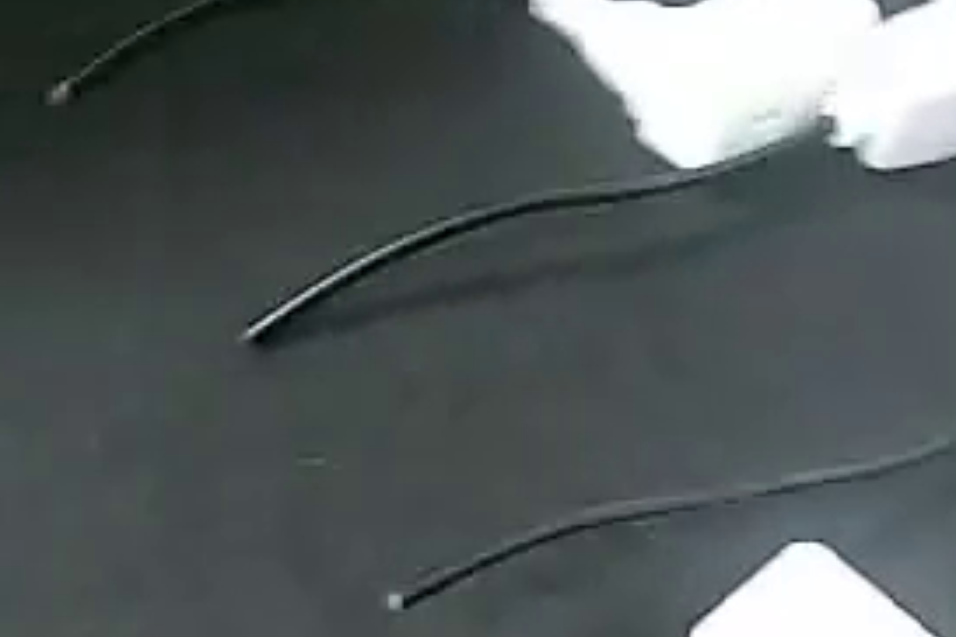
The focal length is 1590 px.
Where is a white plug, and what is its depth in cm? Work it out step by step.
Location: (719, 78)
Edges: (703, 0), (712, 164)
Size in pixels = √((712 − 703)² + (164 − 0)²) = 164 px
Real size ≈ 3.3 cm
Distance = focal length × real size ÷ size in pixels = 1590 × 3.3 ÷ 164 = 32.0 cm
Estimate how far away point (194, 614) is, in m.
0.27
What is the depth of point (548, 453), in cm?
29.4
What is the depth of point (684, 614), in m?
0.28
